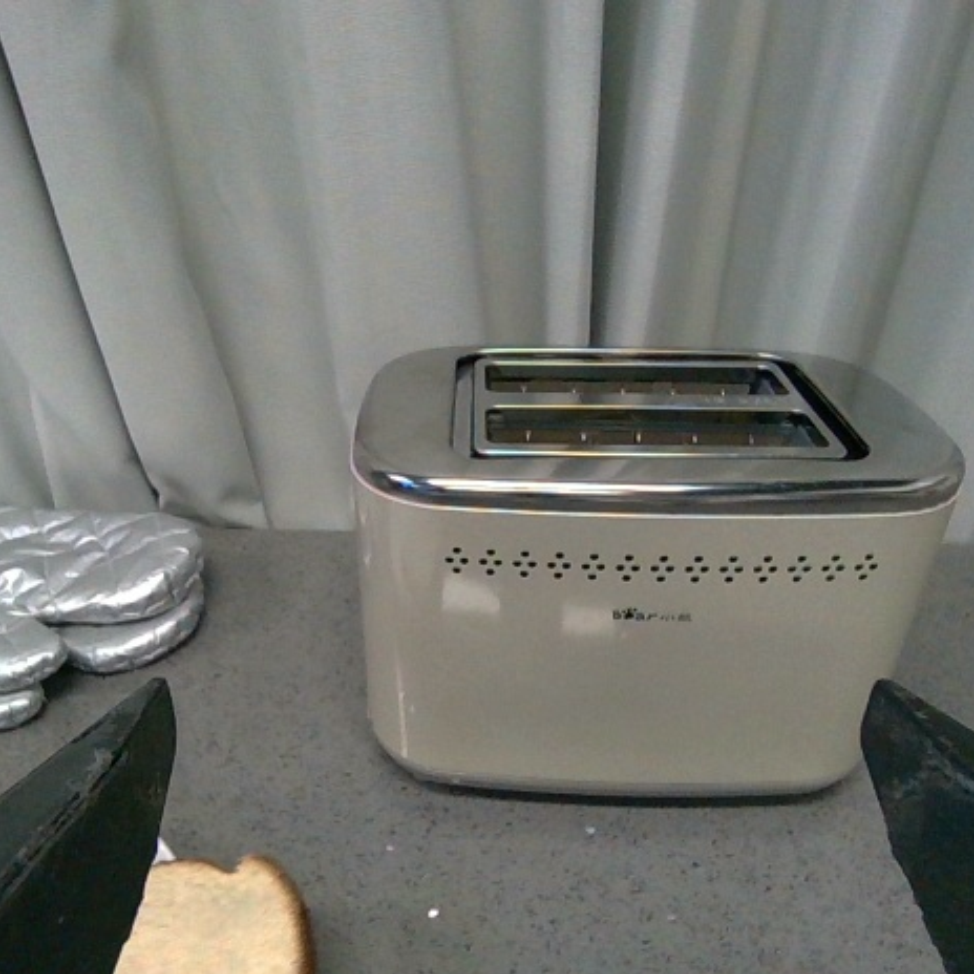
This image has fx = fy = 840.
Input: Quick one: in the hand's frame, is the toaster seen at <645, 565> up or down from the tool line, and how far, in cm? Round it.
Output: 11 centimeters down.
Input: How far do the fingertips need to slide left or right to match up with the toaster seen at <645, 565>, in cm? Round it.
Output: 7 centimeters right.
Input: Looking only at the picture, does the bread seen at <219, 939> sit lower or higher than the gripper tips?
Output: Lower.
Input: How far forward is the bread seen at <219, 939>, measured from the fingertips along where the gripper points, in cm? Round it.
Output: ~12 centimeters.
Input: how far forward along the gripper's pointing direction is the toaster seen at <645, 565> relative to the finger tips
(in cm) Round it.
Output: ~20 centimeters.
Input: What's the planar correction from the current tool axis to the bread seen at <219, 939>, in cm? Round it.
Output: 9 centimeters left and 24 centimeters down.
